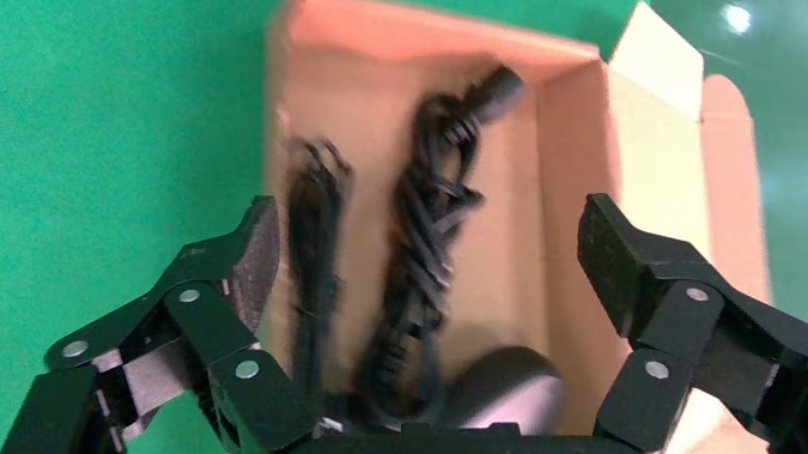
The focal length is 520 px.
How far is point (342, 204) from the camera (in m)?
0.261
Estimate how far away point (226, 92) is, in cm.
24.5
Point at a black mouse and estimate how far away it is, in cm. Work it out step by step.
Pixel: (504, 389)
Edge pixels: (450, 383), (562, 394)
Size in pixels = sqrt((562 - 450)**2 + (394 - 383)**2) = 113 px
Real size ~ 6.3 cm
Distance = focal length * real size / size in pixels = 520 * 6.3 / 113 = 29.0 cm
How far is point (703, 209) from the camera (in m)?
0.400
